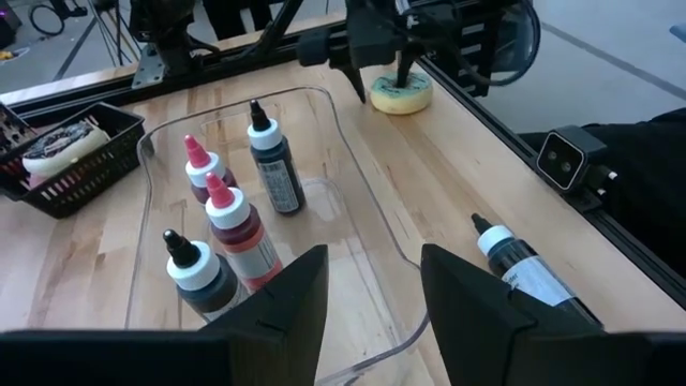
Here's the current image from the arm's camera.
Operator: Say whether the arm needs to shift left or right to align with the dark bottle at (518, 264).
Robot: right
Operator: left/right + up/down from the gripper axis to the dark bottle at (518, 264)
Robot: 11.5 cm right; 7.7 cm down
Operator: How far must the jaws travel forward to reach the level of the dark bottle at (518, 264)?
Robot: about 12.4 cm
